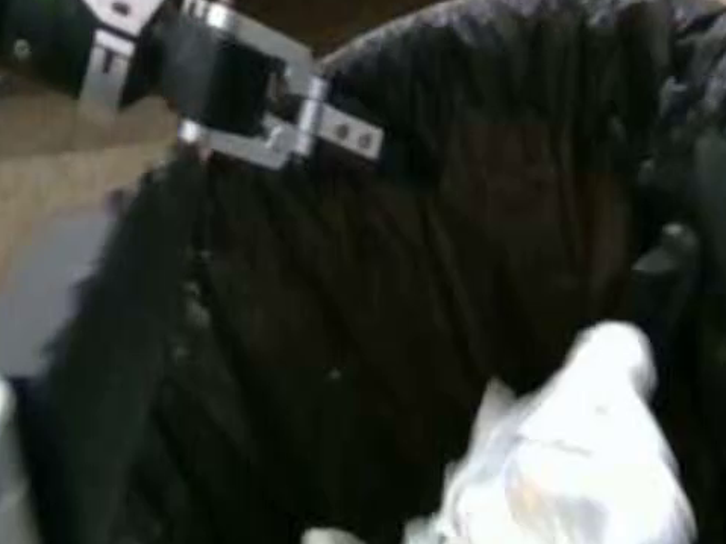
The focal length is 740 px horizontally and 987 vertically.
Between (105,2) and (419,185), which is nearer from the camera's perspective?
(105,2)

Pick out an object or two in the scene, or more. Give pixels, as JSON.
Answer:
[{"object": "crumpled white tissue", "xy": [561, 503]}]

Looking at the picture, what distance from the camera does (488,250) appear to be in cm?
29.7

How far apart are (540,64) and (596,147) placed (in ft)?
0.102

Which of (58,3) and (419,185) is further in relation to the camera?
(419,185)

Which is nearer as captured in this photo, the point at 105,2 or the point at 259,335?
the point at 105,2

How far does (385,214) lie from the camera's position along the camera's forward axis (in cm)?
30.3

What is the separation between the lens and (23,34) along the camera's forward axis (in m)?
0.245

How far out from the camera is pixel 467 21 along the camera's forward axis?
279 mm

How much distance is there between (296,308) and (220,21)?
0.324ft

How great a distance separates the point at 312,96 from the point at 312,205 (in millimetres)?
38

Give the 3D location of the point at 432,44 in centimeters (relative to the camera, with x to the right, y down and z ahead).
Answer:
(2.8, -6.7, 28.5)

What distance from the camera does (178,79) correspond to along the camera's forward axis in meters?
0.254

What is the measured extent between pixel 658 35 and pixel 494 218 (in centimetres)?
8.4

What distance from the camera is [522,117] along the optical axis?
27.8 cm

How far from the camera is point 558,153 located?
27.5 cm

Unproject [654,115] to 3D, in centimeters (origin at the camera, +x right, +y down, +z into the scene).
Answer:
(10.1, -4.1, 24.8)

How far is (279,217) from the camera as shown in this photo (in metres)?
0.301
